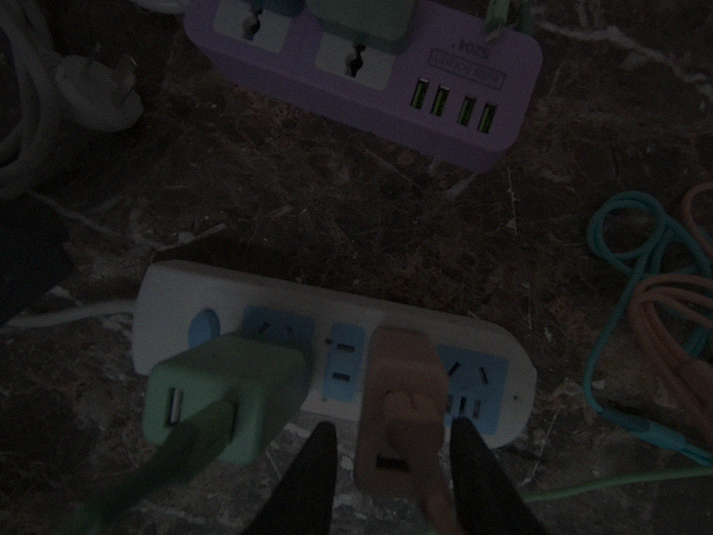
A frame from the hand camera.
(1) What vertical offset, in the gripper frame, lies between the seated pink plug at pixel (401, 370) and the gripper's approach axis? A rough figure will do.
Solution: Up: 2 cm.
